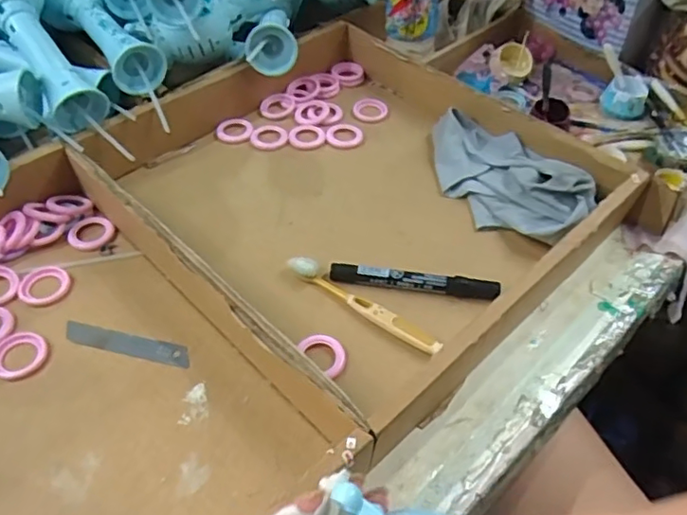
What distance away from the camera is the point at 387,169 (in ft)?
1.829

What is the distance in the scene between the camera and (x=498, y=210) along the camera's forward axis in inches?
20.29

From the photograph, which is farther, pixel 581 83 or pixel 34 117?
pixel 581 83

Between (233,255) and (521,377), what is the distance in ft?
0.818

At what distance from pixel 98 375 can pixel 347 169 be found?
0.285 metres

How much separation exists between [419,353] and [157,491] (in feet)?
0.639

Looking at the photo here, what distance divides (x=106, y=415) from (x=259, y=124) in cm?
33.5

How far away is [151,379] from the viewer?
0.405 meters

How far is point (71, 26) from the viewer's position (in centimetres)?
59.7

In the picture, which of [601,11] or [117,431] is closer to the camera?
[117,431]

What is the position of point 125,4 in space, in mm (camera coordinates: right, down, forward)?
(-219, -254, 579)

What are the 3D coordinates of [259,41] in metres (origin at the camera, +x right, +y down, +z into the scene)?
(-0.083, -0.212, 0.565)

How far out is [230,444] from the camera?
0.374 meters

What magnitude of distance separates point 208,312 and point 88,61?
34.6 cm

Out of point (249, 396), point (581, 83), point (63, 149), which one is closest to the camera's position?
point (249, 396)

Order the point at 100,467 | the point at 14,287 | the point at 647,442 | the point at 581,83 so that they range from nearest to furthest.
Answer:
1. the point at 100,467
2. the point at 14,287
3. the point at 581,83
4. the point at 647,442

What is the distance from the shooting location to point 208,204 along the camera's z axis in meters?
0.524

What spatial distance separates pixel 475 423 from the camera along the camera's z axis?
397mm

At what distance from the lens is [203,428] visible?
38.1 centimetres

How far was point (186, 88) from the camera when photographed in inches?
22.19

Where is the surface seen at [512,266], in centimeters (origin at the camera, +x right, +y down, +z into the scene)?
(13.9, 0.7, 47.6)

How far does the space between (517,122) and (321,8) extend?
0.331 meters

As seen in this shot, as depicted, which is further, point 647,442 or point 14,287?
point 647,442
